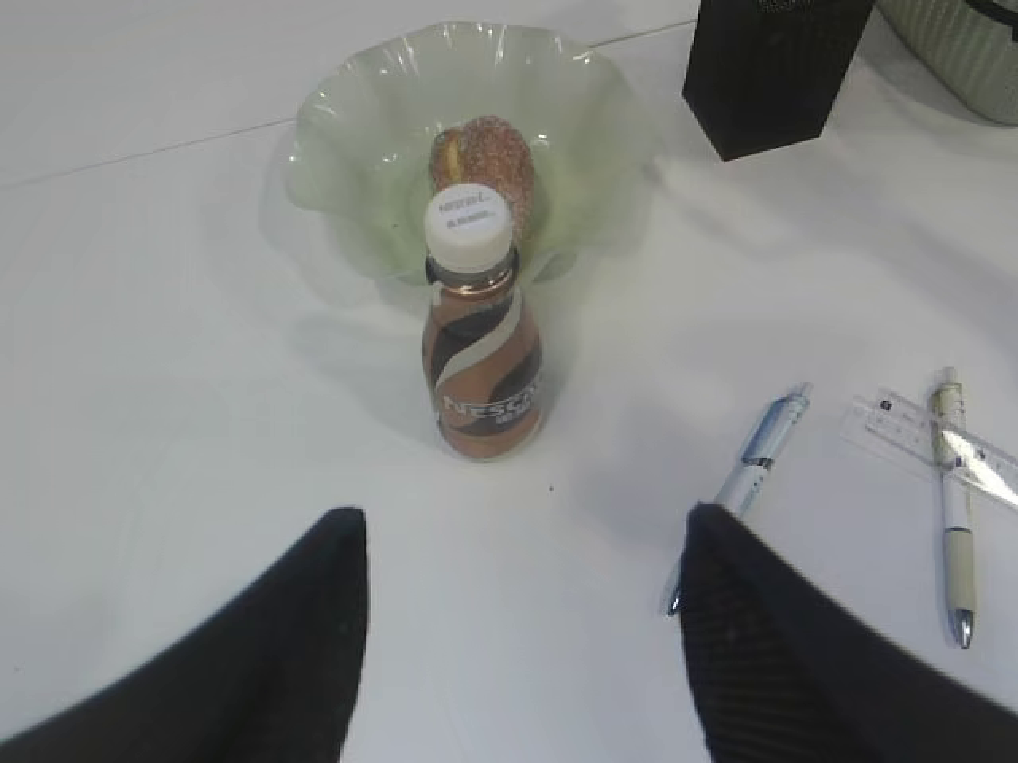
> What's the length of the vector from the bottle at (x=482, y=342) to the pen holder at (x=769, y=59)?
26.3 cm
> 3 cm: is the bottle at (x=482, y=342) wider than that? True or false?
true
> Report the depth value at the bottle at (x=482, y=342).
32.3 cm
